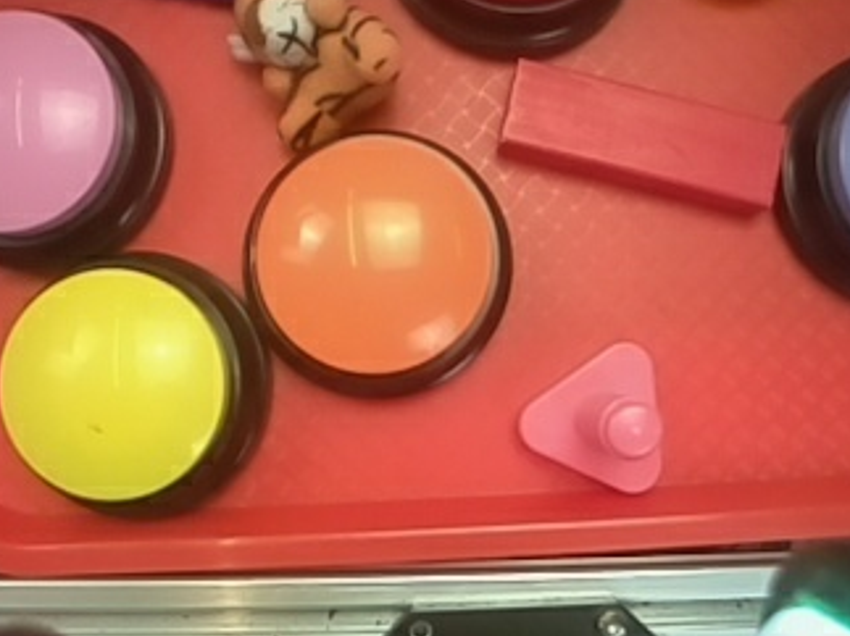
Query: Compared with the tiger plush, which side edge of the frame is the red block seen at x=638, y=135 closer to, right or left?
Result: right
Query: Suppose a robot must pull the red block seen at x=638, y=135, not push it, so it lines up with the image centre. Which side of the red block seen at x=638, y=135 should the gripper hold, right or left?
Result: left
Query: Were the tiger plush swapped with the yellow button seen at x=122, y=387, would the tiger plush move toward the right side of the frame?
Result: no
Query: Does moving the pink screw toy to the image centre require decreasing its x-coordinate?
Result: yes
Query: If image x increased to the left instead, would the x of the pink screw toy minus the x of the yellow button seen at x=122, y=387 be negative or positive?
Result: negative
